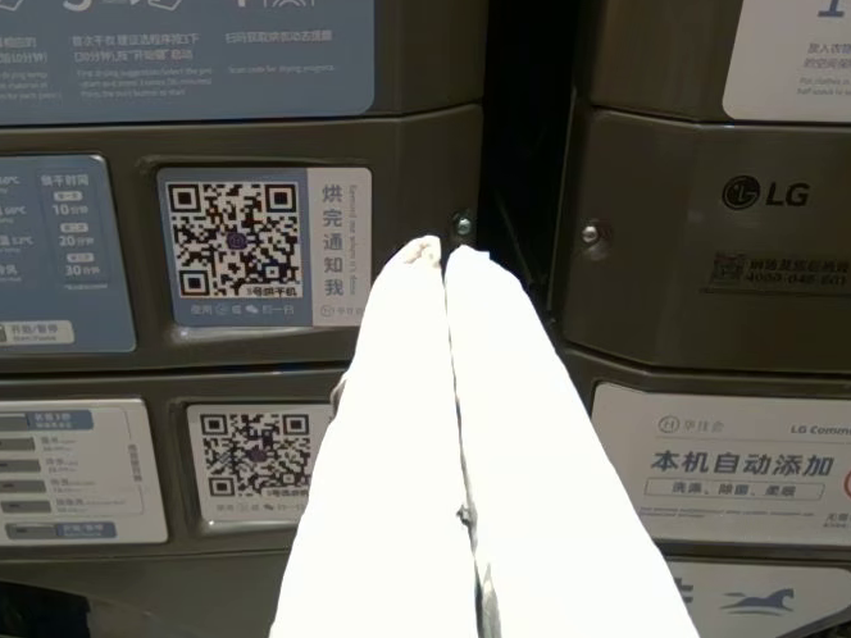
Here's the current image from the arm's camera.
[request] What width must the gripper clear to close on the QR sticker at [237, 219]? Report lengths in millimetres. Leave out the unit.
[reply] 62
[request] closer one? the QR code label at [254, 446] / the QR sticker at [237, 219]
[reply] QR sticker
[request] What is the direct line distance between the QR sticker at [237, 219] and the QR code label at [254, 446]? Report lengths in millimetres. Leave out the unit.
[reply] 140
